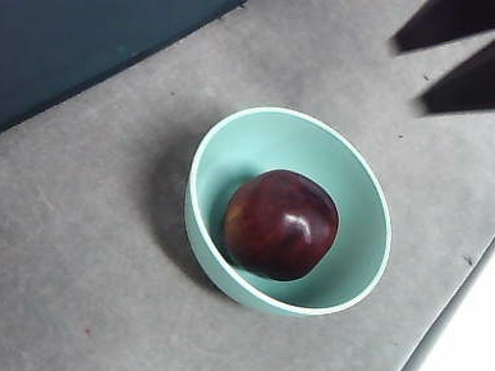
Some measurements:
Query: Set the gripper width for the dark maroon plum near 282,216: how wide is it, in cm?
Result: For the dark maroon plum near 282,216, the width is 5.9 centimetres.
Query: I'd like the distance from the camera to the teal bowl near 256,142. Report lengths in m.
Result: Seen from the camera, the teal bowl near 256,142 lies at a depth of 0.346 metres.
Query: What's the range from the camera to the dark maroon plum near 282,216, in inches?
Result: From the viewpoint of this photo, the dark maroon plum near 282,216 is 11.8 inches away.
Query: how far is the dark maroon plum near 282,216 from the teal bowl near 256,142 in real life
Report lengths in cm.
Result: The distance from the teal bowl near 256,142 to the dark maroon plum near 282,216 is 6.9 centimetres.
